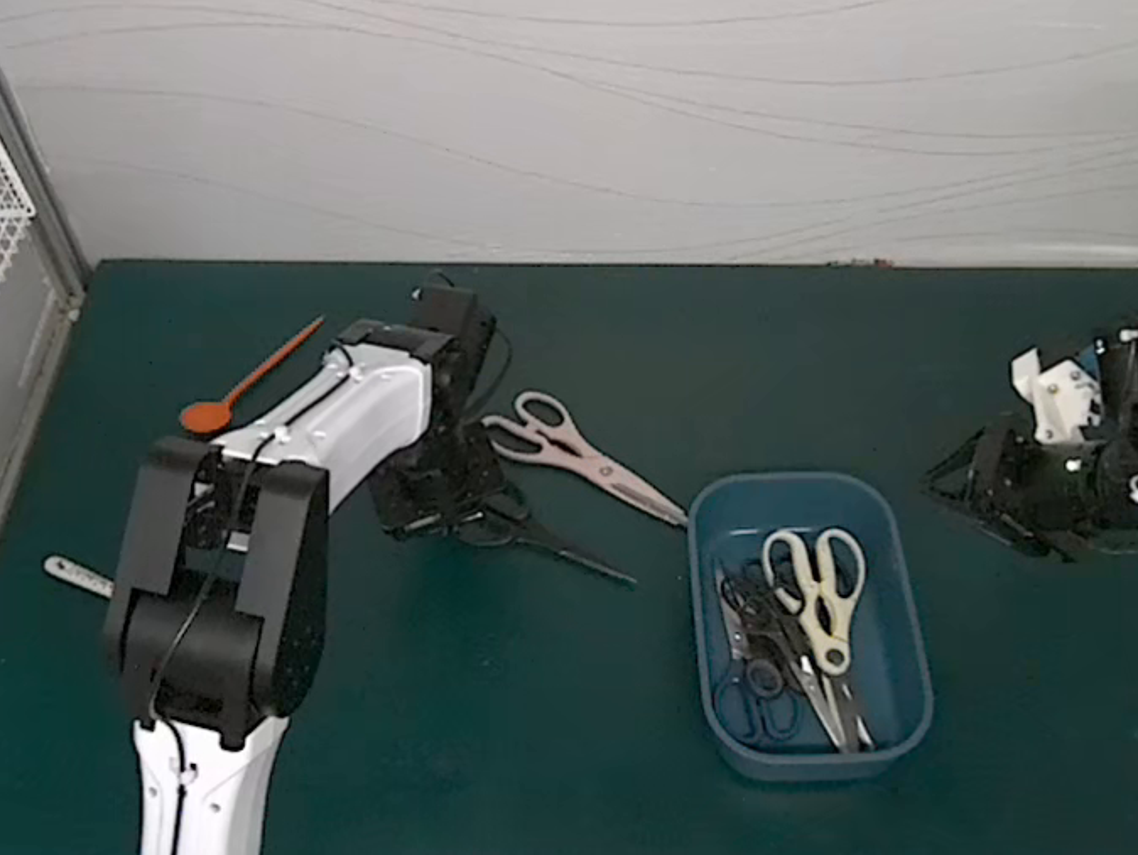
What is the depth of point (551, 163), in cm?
119.7
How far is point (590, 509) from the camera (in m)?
1.06
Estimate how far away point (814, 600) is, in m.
0.97
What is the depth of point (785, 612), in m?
0.97
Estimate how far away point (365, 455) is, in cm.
71.3
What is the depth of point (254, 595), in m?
0.59
